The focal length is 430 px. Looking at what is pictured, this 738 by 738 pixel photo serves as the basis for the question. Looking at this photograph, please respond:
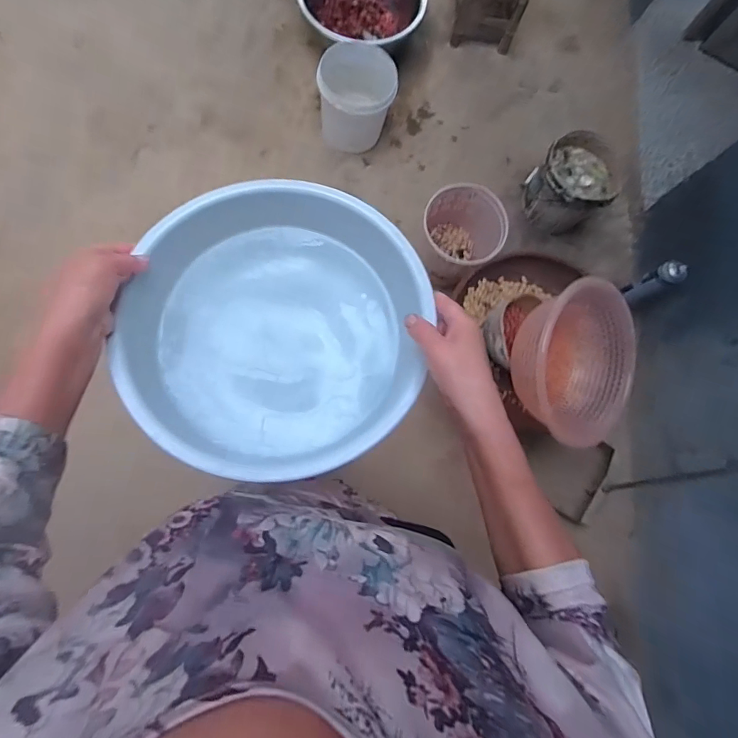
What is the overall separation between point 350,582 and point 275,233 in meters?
0.411

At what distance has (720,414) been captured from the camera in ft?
3.698

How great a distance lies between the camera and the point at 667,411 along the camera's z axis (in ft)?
4.252

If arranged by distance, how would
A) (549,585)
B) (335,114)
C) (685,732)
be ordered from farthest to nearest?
(335,114) > (685,732) > (549,585)

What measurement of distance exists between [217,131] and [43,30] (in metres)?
0.875

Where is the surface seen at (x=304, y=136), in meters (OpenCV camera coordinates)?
(-0.235, -0.849, 1.517)

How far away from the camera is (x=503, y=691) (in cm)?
22.9

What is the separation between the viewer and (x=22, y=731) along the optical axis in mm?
171

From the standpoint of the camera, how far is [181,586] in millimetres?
238

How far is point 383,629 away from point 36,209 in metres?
1.968

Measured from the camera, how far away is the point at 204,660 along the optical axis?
0.205 m

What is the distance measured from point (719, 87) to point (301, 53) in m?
1.592

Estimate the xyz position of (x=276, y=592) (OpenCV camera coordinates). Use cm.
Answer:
(-5.3, 12.5, 25.1)

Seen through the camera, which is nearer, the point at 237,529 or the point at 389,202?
the point at 237,529

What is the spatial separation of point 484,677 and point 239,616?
0.425ft

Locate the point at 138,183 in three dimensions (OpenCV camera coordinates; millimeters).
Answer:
(-814, -657, 1467)

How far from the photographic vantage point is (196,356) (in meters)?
0.483

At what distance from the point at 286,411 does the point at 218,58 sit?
5.703 ft

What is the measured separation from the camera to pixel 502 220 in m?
1.263

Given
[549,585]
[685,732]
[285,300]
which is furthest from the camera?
[685,732]

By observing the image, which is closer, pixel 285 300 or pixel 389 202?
pixel 285 300

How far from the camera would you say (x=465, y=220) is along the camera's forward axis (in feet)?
4.679

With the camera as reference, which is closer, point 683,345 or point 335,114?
point 683,345
